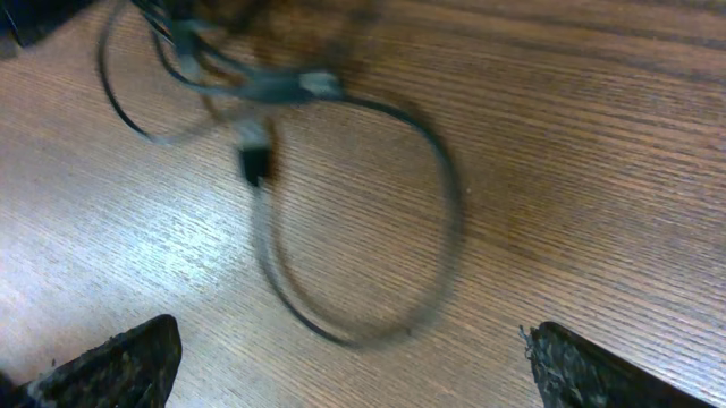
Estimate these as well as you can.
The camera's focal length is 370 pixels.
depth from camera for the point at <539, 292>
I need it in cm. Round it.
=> 13 centimetres
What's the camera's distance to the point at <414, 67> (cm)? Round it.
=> 15 centimetres
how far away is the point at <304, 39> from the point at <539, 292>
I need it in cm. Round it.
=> 14 centimetres
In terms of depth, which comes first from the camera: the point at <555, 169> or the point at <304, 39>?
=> The point at <555, 169>
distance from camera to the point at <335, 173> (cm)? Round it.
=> 16 centimetres
